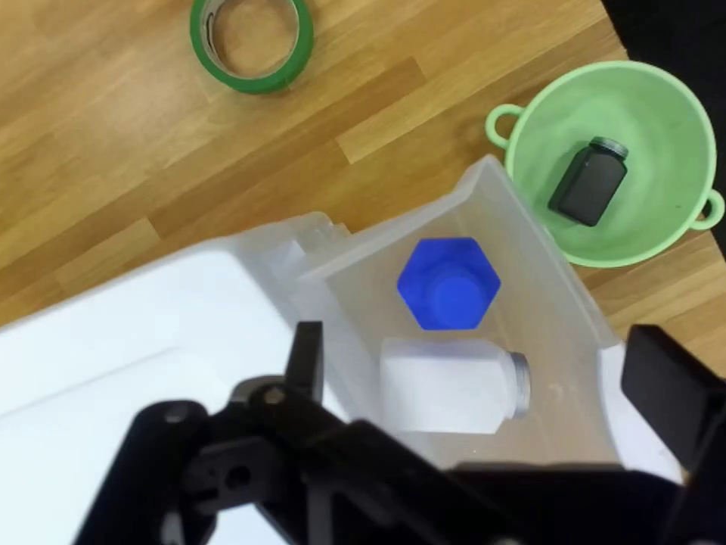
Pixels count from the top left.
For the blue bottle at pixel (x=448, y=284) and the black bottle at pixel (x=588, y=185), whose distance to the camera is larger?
The black bottle.
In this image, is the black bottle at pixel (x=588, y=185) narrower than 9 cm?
Yes.
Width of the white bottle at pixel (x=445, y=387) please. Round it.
4 cm.
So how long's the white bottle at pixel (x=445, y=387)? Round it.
7 cm.
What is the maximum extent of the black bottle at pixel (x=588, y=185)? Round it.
7 cm.
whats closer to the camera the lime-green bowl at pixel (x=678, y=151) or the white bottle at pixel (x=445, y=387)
The white bottle.
